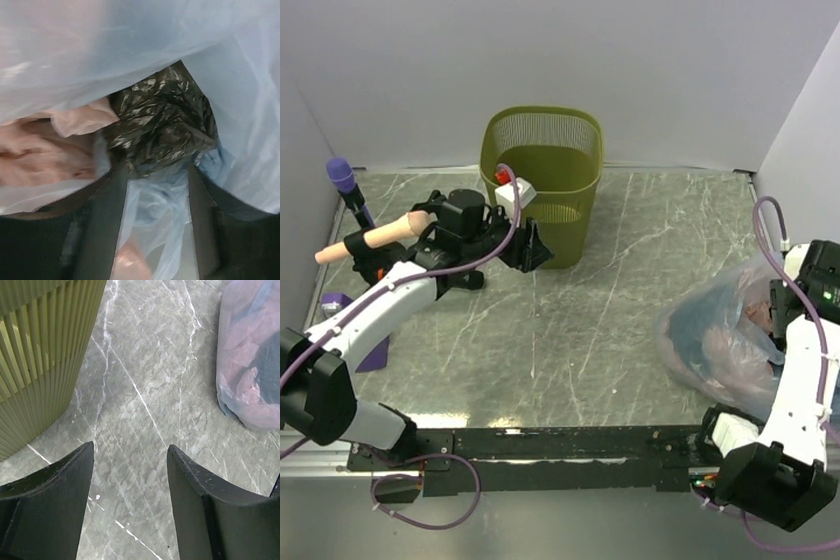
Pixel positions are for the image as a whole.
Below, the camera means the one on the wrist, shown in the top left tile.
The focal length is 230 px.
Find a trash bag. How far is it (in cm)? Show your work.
Pixel: (160, 125)
Opposite edges: (108, 142), (207, 100)
Span in the image = sqrt((207 - 108)^2 + (142 - 100)^2) = 108 px
Real span ≈ 7.9 cm
Depth = focal length * real span / span in the image = 230 * 7.9 / 108 = 16.8 cm
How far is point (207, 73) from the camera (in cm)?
15.3
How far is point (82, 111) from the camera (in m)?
0.142
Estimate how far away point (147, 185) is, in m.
0.186
